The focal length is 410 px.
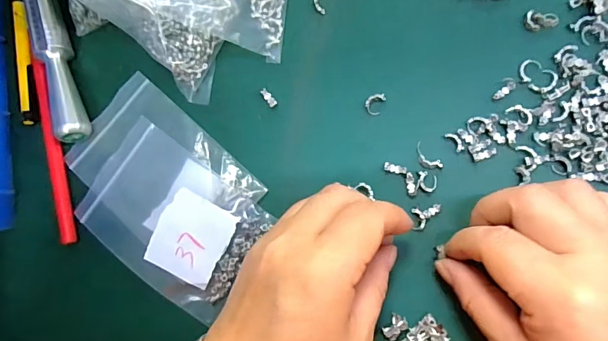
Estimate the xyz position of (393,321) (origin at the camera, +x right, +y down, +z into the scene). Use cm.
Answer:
(5.2, 8.8, 24.0)

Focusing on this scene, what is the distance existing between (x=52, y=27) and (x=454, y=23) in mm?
263

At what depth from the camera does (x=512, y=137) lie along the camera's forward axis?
0.792 feet

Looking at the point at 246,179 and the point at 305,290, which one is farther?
the point at 246,179

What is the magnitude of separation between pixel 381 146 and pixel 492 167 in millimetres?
66

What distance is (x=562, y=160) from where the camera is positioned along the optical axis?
0.24 meters

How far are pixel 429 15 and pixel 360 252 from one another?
0.17 m

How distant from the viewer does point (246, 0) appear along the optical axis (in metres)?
0.26

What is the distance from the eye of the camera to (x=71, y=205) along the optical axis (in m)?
0.28

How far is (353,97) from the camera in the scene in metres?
0.26

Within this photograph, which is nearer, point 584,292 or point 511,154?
point 584,292

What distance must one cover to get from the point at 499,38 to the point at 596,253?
141 mm

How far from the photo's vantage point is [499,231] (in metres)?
0.19

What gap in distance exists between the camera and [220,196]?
25.9 centimetres

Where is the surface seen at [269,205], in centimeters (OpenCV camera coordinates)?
(-2.2, 2.2, 25.6)

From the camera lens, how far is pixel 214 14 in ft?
0.84

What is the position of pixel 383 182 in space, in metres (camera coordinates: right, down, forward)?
(0.048, 0.007, 0.249)

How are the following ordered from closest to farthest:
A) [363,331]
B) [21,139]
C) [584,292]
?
[584,292] → [363,331] → [21,139]

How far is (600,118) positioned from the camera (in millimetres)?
234

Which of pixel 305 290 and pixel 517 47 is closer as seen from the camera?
pixel 305 290

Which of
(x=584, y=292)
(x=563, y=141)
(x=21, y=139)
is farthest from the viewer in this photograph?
(x=21, y=139)

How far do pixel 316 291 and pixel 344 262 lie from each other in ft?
0.06

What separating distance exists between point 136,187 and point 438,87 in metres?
0.20
